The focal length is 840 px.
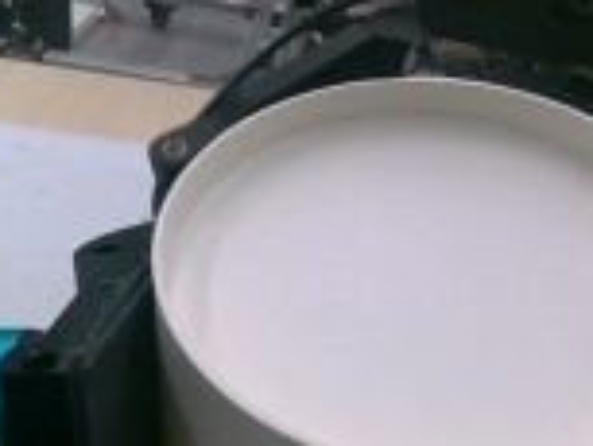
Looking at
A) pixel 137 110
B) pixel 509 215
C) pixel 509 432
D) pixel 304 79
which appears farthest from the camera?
pixel 137 110

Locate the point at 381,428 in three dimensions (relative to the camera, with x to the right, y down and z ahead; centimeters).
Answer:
(0.7, 1.7, 6.9)

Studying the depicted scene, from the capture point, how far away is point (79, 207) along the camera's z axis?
0.38m

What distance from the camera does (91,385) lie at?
0.08 metres

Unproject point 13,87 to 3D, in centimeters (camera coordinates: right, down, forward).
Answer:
(-16.0, -7.6, 49.0)

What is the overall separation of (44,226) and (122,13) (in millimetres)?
2008

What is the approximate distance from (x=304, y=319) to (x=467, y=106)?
0.128 feet

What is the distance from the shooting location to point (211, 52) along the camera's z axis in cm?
213.8

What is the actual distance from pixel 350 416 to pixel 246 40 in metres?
2.22

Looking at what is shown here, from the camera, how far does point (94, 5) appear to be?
7.335ft

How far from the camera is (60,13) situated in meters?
1.84

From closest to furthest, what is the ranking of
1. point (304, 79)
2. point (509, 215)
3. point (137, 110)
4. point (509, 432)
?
1. point (509, 432)
2. point (509, 215)
3. point (304, 79)
4. point (137, 110)

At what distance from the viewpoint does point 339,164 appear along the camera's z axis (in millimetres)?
99

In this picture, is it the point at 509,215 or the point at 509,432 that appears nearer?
the point at 509,432

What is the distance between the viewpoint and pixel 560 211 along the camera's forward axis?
0.09 metres

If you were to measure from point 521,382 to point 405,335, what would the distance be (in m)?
0.01

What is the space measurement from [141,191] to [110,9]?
6.556 feet

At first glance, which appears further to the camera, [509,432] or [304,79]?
[304,79]

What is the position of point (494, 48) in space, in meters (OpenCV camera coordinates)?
(0.037, -0.032, 0.156)

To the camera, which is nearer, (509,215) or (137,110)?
(509,215)

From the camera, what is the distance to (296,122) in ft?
0.34

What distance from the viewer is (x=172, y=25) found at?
7.368 feet

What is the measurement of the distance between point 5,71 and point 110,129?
0.326 feet
